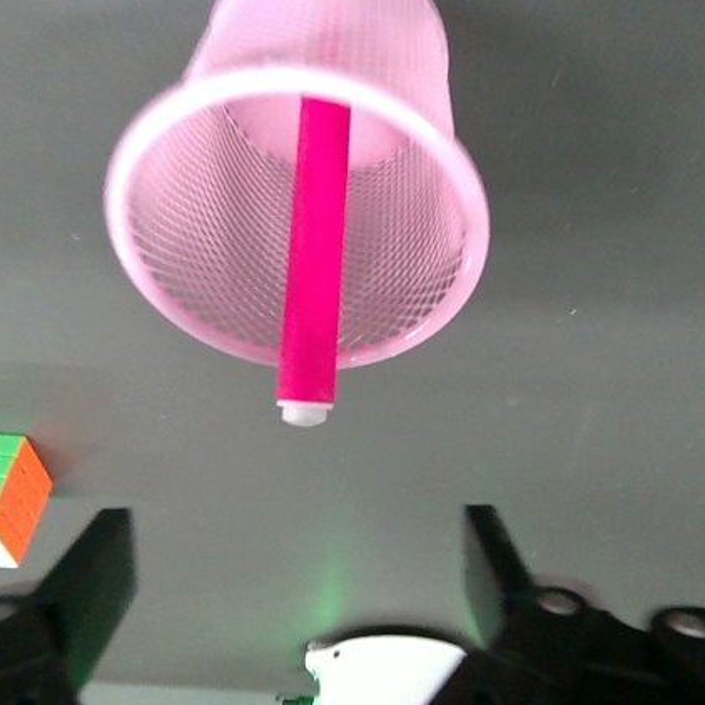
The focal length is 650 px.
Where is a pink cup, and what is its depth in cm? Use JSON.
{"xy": [177, 261], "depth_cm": 18.0}
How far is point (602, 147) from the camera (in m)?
0.238
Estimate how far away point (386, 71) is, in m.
0.136
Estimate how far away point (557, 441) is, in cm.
37.1
